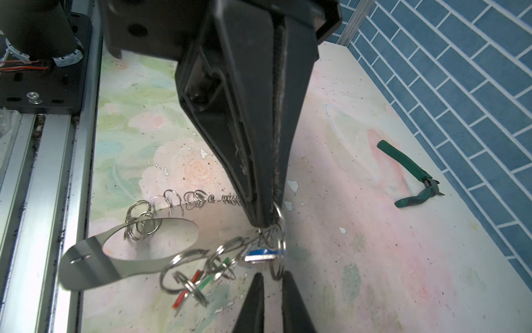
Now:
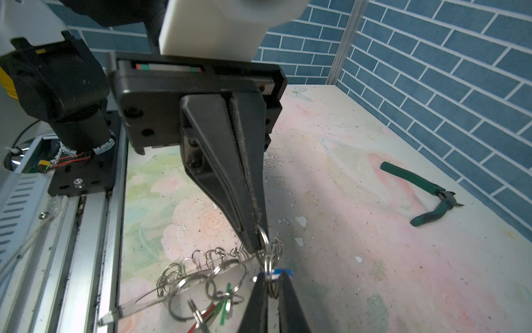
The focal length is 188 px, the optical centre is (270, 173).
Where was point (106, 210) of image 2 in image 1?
[72, 138]
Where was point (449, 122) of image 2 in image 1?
[453, 112]
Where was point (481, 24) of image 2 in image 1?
[521, 6]
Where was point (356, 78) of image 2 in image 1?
[371, 43]
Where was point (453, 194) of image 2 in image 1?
[437, 183]
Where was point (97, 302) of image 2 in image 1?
[61, 238]
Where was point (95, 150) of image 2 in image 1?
[55, 60]
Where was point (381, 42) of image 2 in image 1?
[408, 5]
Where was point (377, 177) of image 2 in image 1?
[372, 154]
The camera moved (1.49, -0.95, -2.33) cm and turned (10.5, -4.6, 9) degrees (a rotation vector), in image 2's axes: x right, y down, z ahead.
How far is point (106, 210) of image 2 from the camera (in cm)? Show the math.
In image 1: (72, 138)
Lens distortion: small
With the camera's turn undone = (72, 138) rotated by (-10.5, 4.6, -9) degrees = (102, 202)
Shift in y = 202 - 210 = -8 px, too small to triangulate
Estimated depth ≈ 26.9 cm
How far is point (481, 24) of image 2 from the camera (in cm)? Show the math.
In image 1: (521, 6)
Lens distortion: small, but non-square pixels can throw off triangulation
Estimated depth ≈ 42.5 cm
